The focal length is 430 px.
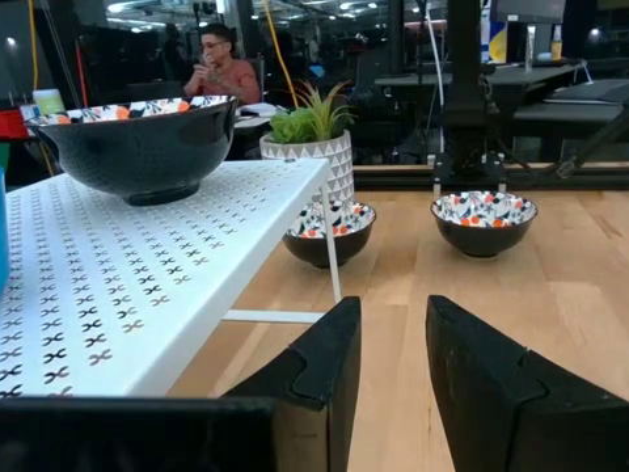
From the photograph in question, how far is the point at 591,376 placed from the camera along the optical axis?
0.292 meters

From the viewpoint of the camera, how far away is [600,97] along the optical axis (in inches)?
39.61

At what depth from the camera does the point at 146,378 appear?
12.7 centimetres

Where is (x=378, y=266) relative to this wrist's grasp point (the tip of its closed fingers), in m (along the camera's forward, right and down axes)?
(0.379, 0.053, 0.015)

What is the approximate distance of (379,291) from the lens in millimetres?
435

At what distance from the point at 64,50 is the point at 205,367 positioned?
357.5 centimetres

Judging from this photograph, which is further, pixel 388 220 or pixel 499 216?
pixel 388 220

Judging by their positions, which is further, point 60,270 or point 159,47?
point 159,47

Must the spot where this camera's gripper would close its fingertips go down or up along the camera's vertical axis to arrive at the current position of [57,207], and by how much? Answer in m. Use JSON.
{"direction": "up", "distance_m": 0.038}

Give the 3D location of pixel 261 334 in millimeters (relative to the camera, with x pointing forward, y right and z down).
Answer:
(395, -47, 91)

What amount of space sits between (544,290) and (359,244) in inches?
7.77

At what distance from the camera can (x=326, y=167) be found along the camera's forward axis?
0.339m

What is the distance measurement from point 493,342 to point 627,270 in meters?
0.454

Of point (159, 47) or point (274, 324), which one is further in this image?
point (159, 47)

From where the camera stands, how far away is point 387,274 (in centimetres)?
46.8

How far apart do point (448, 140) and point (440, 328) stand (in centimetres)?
64.0

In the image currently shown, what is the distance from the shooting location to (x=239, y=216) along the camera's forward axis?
240mm

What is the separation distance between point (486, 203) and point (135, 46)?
341.2 cm

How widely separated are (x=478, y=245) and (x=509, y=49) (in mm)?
1001

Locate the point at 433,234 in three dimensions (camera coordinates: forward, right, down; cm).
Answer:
(55.0, 15.8, -0.3)

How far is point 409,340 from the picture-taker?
0.360 m

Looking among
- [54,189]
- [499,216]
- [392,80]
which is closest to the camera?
[54,189]

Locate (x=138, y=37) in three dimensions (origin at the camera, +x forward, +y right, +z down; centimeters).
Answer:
(323.6, -127.4, -145.0)

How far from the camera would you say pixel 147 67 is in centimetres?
329.9

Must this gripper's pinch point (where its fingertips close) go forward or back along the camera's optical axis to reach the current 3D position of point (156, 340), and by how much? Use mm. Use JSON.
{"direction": "forward", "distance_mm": 32}

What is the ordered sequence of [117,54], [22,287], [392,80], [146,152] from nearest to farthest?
[22,287] < [146,152] < [392,80] < [117,54]

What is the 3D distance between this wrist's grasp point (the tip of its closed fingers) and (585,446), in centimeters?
6.7
